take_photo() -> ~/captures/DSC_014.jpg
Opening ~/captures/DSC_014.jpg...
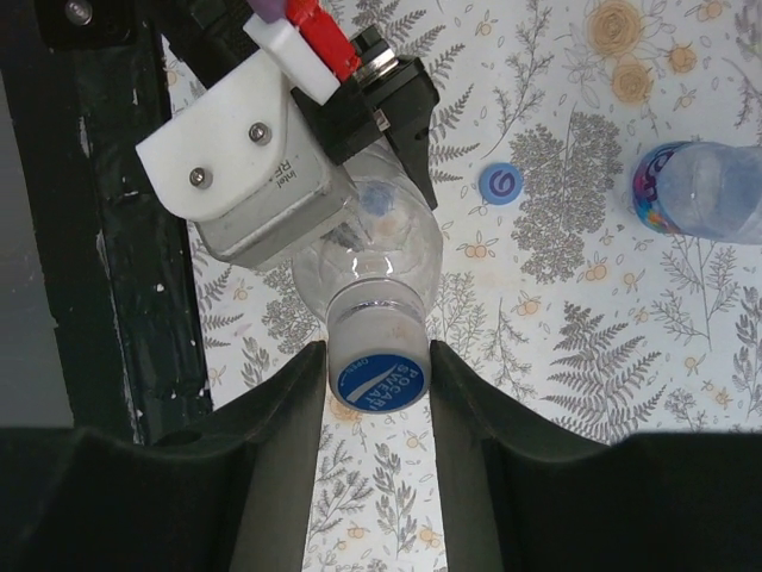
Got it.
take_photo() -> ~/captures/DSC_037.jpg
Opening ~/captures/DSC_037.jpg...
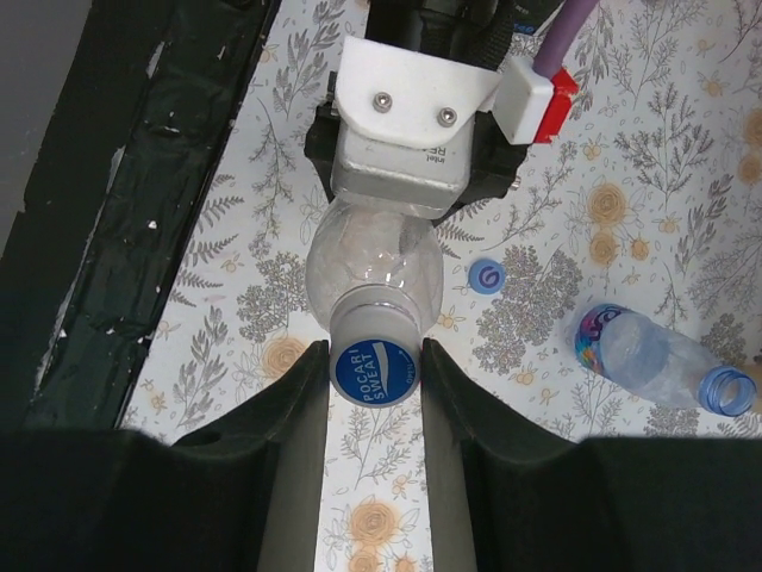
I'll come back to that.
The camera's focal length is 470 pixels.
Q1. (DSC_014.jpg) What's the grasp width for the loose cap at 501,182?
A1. 3.2 centimetres

